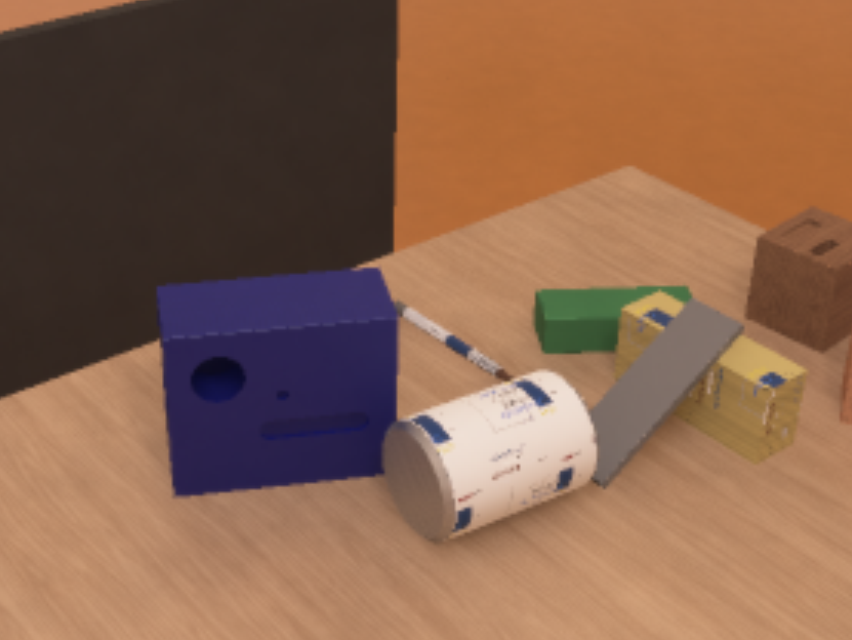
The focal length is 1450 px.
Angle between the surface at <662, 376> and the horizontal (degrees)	31 deg
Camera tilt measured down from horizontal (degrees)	32 deg
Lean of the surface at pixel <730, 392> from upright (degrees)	1 deg
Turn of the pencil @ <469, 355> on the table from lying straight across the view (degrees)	49 deg
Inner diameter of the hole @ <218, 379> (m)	0.03 metres
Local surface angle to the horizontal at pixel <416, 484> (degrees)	90 deg
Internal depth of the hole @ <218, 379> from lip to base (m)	0.03 metres
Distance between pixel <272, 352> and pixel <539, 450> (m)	0.16 metres
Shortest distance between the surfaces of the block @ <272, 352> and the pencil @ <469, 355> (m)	0.09 metres
